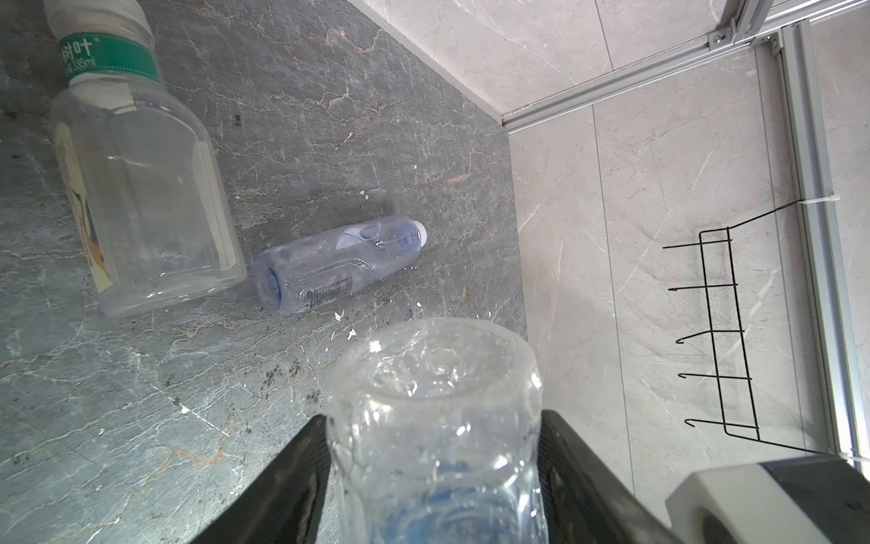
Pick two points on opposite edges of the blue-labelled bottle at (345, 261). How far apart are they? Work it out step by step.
True size ≈ 18.1 cm
Endpoints: (257, 288), (426, 238)
Apparent size = sqrt((426 - 257)^2 + (288 - 238)^2) = 176 px
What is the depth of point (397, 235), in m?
0.324
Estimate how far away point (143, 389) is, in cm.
18.5
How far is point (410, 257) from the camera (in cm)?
34.4
